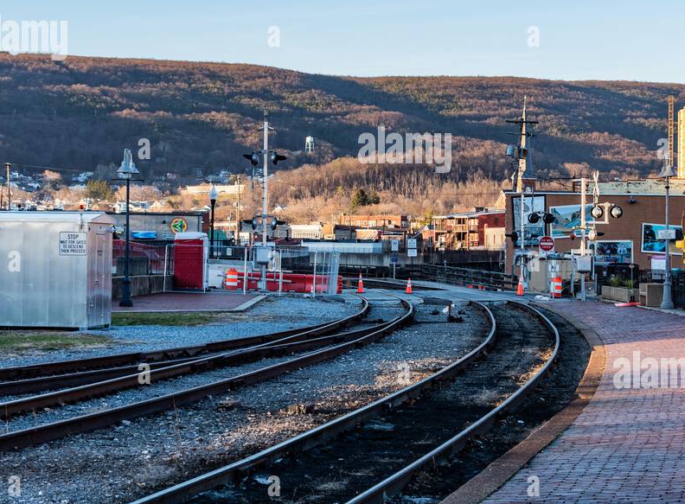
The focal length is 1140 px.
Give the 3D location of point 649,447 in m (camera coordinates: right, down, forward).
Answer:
(3.31, 2.10, 12.24)

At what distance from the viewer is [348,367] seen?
21709 mm

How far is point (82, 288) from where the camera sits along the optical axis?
27702mm

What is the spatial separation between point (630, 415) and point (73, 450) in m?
7.08

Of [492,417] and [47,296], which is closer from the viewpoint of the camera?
[492,417]

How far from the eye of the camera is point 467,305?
45.9 metres

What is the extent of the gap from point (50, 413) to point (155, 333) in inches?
517

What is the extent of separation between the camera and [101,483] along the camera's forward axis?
1074 cm

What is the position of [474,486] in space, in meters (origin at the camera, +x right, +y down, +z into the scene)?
(1.17, 2.07, 10.14)

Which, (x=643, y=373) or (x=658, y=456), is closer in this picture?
(x=658, y=456)

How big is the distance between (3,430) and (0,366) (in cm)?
679

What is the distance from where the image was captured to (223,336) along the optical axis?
27628 millimetres

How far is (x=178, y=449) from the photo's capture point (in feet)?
41.9

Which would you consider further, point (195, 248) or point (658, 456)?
point (195, 248)

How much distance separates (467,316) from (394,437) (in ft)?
81.7

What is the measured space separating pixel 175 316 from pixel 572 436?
71.9 feet

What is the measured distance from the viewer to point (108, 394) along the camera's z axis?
17.1 m

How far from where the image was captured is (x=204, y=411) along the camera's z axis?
15774mm

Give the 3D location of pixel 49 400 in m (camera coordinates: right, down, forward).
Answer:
(-3.90, 1.98, 15.63)

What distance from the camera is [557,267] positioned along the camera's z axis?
187 ft

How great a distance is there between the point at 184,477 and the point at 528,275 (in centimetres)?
5370

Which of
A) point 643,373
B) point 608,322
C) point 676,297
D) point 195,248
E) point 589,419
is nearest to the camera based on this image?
point 589,419

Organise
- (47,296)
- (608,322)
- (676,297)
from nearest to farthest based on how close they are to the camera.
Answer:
(47,296) < (608,322) < (676,297)
